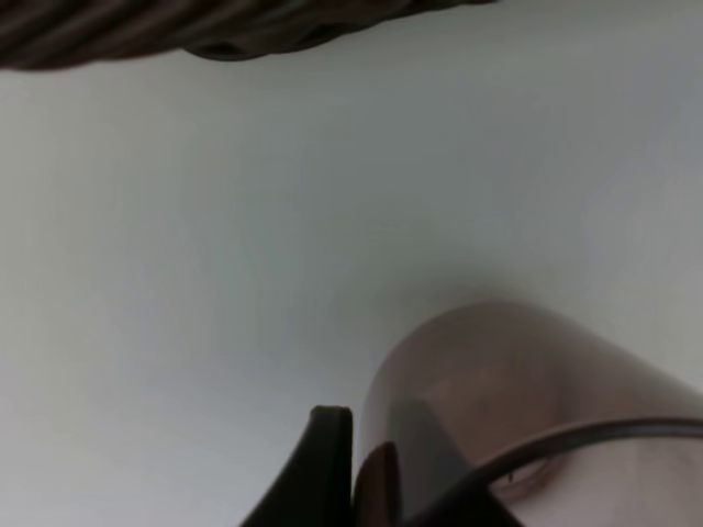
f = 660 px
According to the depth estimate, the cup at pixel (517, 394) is 7.2 inches from the camera.
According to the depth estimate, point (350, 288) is 7.1 inches from the camera.
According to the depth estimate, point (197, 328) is 7.2 inches from the camera.
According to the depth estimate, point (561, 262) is 7.1 inches from the camera.
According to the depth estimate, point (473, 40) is 7.0 inches from the camera.
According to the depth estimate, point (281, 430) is 7.3 inches from the camera.
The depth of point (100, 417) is 7.2 inches.
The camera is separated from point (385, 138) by 7.0 inches.
